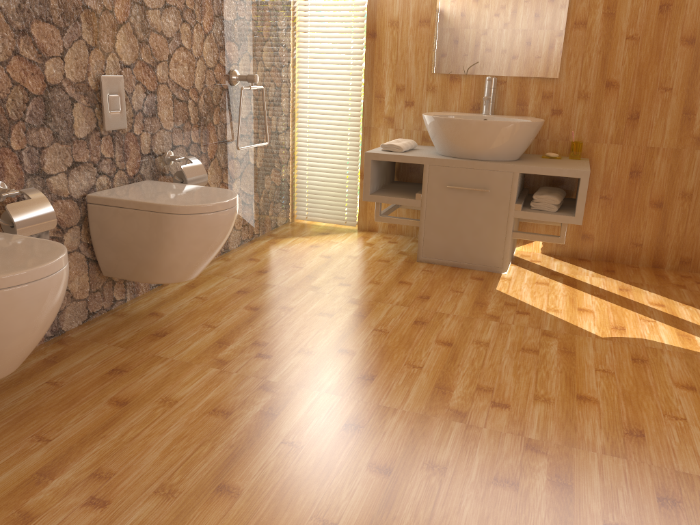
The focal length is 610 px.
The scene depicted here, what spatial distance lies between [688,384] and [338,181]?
2372 millimetres

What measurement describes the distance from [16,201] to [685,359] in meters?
2.43

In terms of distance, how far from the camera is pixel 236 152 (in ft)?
10.6

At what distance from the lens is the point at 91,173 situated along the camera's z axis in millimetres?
2268

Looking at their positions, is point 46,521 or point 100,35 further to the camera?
point 100,35

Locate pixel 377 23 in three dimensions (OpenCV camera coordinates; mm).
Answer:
(161, -1389, 3526)

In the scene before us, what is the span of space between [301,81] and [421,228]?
129 centimetres

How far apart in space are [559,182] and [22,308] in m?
2.84

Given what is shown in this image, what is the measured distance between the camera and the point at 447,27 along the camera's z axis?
3.40m

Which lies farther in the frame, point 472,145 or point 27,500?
point 472,145

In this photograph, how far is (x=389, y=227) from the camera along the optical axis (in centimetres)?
385

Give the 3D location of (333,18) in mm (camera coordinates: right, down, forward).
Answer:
(-100, -1462, 3627)

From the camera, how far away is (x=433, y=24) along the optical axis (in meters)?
3.42

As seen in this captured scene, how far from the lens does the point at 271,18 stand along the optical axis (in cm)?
339

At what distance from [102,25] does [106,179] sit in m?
0.56

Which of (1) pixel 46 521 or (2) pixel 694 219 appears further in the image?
(2) pixel 694 219

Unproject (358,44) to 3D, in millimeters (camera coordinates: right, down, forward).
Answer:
(51, -1302, 3625)

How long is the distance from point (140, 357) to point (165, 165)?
94 cm

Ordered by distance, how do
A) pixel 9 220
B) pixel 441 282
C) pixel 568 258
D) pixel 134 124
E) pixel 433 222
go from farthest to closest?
pixel 568 258
pixel 433 222
pixel 441 282
pixel 134 124
pixel 9 220

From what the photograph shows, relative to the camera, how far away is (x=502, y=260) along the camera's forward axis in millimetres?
3153

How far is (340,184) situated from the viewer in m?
3.90

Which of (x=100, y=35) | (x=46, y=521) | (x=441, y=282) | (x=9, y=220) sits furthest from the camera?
(x=441, y=282)

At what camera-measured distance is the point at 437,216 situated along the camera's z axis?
3208 mm
